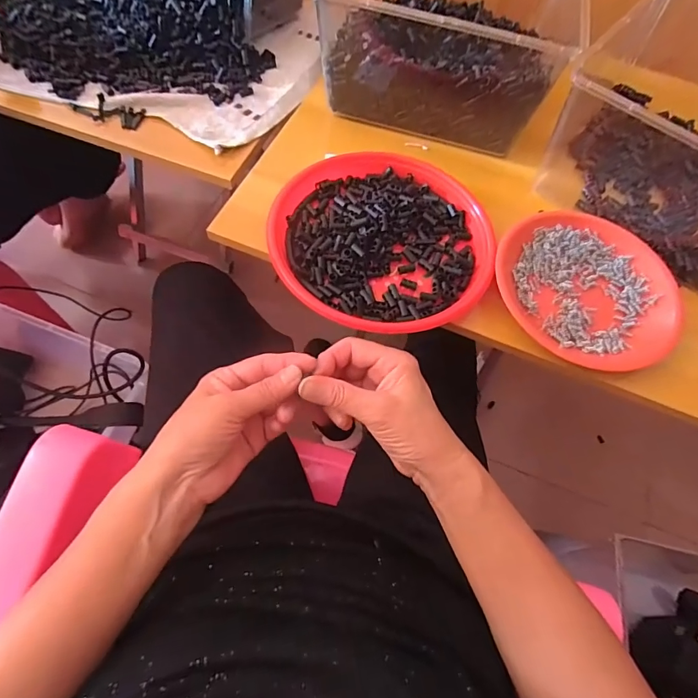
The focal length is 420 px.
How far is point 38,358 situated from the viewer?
64.6 cm

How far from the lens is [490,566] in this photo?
295 mm

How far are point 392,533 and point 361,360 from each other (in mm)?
166

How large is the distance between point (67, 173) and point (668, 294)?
0.848 m

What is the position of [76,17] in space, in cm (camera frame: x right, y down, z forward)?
(-36.1, -43.9, 55.6)

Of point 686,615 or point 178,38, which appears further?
point 178,38

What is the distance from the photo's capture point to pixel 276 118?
0.543m

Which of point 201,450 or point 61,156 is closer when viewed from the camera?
point 201,450

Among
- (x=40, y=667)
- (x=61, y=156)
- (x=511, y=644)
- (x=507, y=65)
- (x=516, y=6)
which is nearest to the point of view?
(x=40, y=667)

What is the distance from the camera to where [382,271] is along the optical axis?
1.457ft

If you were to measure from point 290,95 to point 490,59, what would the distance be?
0.848 feet

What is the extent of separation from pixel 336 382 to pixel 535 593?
192 mm

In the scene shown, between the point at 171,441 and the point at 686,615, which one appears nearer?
the point at 171,441

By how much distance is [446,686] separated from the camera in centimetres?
25.4

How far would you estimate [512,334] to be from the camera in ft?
1.432

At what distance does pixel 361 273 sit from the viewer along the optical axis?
0.441m

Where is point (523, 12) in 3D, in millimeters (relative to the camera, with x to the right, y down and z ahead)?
(307, -591, 736)

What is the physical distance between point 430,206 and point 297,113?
0.746ft

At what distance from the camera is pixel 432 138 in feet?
1.786

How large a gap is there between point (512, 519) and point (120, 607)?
0.261 metres

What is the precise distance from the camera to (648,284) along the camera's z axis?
0.460 m

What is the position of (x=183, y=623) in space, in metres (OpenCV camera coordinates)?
(-0.106, 0.176, 0.268)

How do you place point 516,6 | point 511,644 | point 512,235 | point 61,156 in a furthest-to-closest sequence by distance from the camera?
point 516,6 → point 61,156 → point 512,235 → point 511,644
